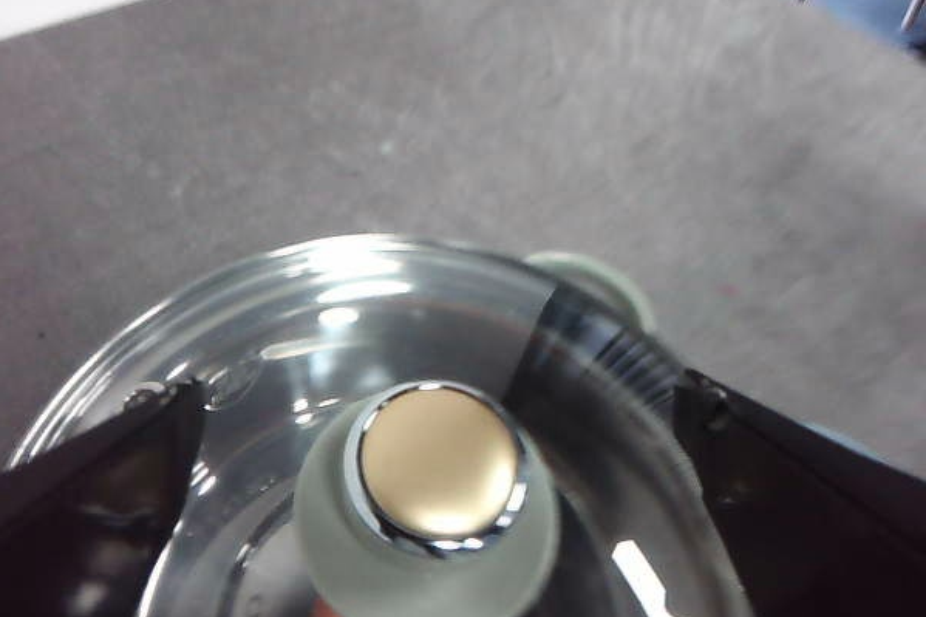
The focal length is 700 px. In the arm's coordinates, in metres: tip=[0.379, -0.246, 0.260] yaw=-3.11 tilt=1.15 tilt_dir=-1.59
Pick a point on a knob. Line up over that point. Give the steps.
Knob: at (435, 463)
Where the gripper would land: (422, 509)
Gap right in the image ≈ 0.002 m
Gap up in the image ≈ 0.012 m
Image right, in the arm's axes = (cos(yaw), sin(yaw)) = (cos(-3.11), sin(-3.11)) = (-1.000, -0.032)
Image up, in the arm's axes = (-sin(yaw), cos(yaw)) = (0.032, -1.000)
Move = gap right * image right + gap up * image up = 0.002 * (-1.000, -0.032) + 0.012 * (0.032, -1.000) = (-0.002, -0.012) m
Goal = tip + move = (0.379, -0.246) + (-0.002, -0.012) = (0.377, -0.258) m
Length of the move = sqrt((-0.002)^2 + (-0.012)^2) = 0.012 m
Lined up to begin with (within 0.02 m)? 0.012 < 0.02, so yes
